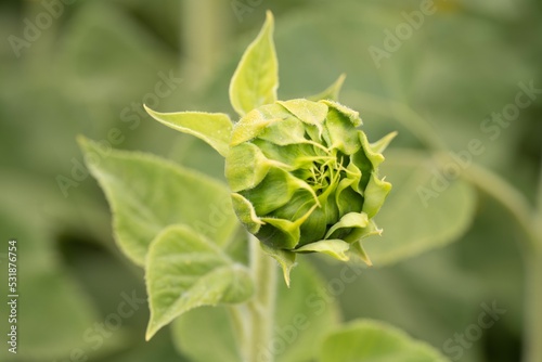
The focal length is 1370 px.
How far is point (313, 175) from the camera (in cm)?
38.7
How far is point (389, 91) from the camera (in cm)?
64.5
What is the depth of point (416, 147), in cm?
62.4
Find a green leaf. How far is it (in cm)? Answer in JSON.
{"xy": [157, 198], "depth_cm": 48.8}
